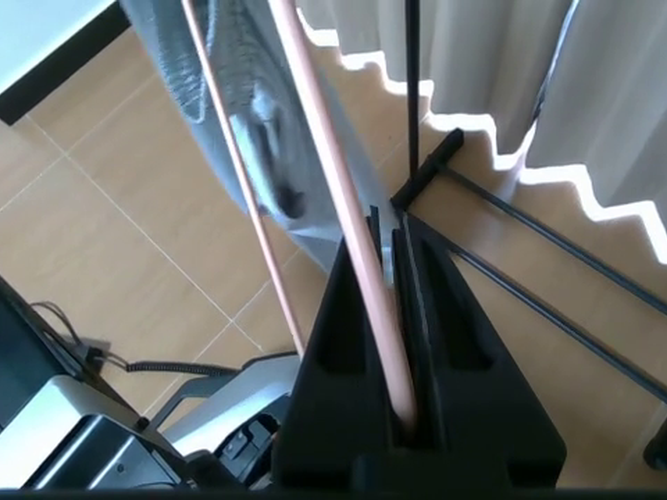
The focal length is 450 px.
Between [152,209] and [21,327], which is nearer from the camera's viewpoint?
[21,327]

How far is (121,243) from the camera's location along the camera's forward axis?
1.196 m

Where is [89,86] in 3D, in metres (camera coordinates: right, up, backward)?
(-0.752, 0.506, -1.425)

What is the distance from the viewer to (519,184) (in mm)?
1037

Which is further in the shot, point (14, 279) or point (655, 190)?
point (14, 279)

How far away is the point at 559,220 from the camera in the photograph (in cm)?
98.8

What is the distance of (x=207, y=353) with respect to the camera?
104.0 centimetres

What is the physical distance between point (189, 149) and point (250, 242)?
35.8 centimetres

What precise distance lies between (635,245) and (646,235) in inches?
1.32

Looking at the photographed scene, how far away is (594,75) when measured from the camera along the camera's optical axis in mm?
767

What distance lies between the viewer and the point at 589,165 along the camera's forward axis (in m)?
0.987

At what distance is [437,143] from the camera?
1128 millimetres

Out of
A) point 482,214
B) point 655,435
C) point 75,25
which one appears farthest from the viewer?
point 75,25

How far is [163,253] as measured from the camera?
1.160 meters

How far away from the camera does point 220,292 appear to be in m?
1.089

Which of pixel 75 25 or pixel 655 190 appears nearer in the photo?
pixel 655 190

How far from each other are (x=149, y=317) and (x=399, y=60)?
0.862 meters

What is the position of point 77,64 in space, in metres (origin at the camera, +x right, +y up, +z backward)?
(-0.825, 0.599, -1.485)

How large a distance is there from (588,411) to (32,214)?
1472 millimetres

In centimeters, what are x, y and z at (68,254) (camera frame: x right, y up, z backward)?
(-69.6, -1.3, -121.8)

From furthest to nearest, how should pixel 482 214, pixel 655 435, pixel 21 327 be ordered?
pixel 482 214
pixel 655 435
pixel 21 327

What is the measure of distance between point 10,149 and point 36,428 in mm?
1339

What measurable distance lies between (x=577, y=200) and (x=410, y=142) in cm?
41.3
